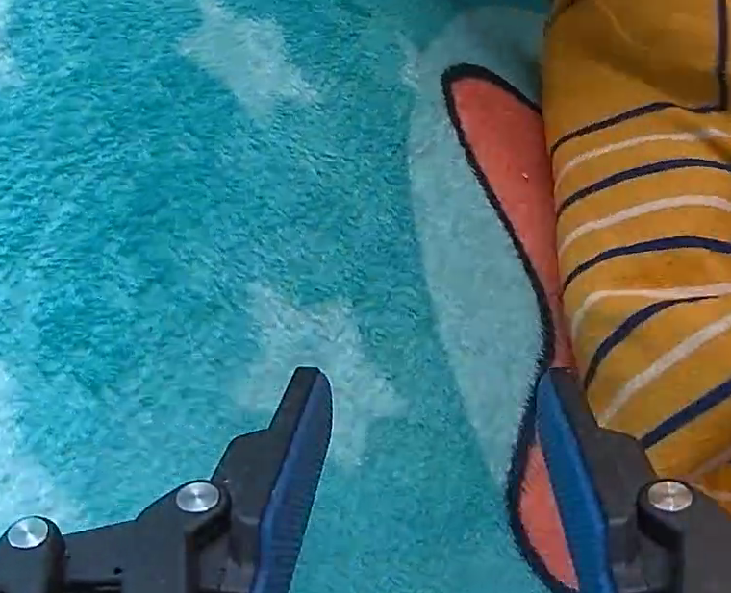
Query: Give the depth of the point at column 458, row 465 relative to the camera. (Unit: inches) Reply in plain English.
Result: Along the camera's viewing axis, the point at column 458, row 465 is 7.6 inches out.
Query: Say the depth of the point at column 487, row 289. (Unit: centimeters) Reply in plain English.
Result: From the lens, the point at column 487, row 289 is about 23.8 centimeters away.
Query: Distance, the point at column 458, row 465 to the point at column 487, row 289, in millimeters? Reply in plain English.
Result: The point at column 458, row 465 and the point at column 487, row 289 sit about 77 millimeters from each other.
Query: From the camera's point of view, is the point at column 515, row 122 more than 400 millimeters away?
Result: No
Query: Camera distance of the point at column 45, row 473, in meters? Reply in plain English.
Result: The camera sees the point at column 45, row 473 at a depth of 0.117 meters.
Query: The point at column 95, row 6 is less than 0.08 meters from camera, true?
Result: No
